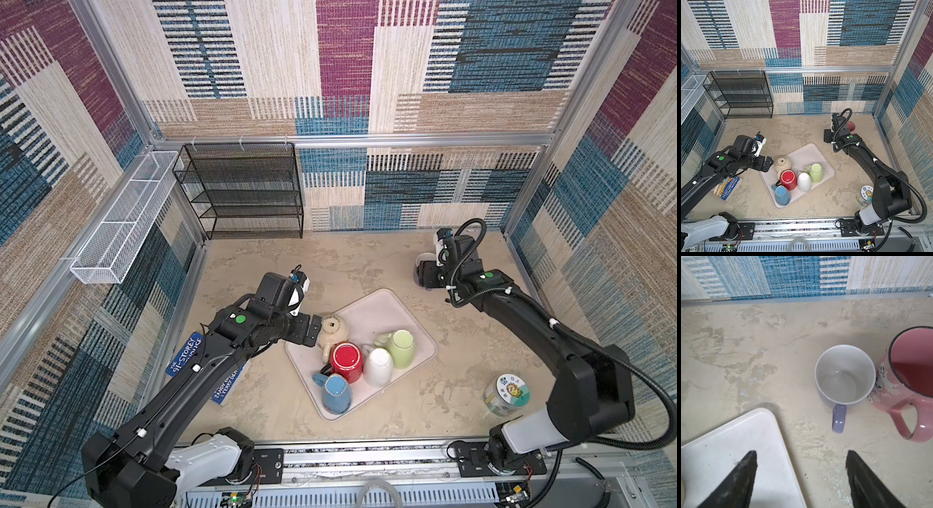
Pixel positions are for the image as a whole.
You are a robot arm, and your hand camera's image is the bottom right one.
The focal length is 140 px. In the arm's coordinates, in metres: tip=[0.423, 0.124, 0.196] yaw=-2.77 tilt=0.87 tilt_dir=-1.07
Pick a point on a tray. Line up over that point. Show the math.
Tray: pixel (737, 441)
Where the gripper would land: (814, 449)
Offset right in the picture ≈ -0.149 m
Offset up in the picture ≈ 0.014 m
Picture right, in the arm's axes = (cos(yaw), sin(yaw)) = (cos(-2.77), sin(-2.77)) = (-0.932, -0.363)
Picture up, in the arm's axes = (-sin(yaw), cos(yaw)) = (0.363, -0.932)
Move = offset right * picture right + offset up * picture up = -0.149 * (-0.932, -0.363) + 0.014 * (0.363, -0.932) = (0.144, 0.041) m
New position = tip + move = (0.423, 0.124) + (0.144, 0.041) = (0.567, 0.165) m
Length of the move = sqrt(0.144^2 + 0.041^2) = 0.150 m
Already lined up (within 0.02 m)? 0.150 >= 0.02, so no
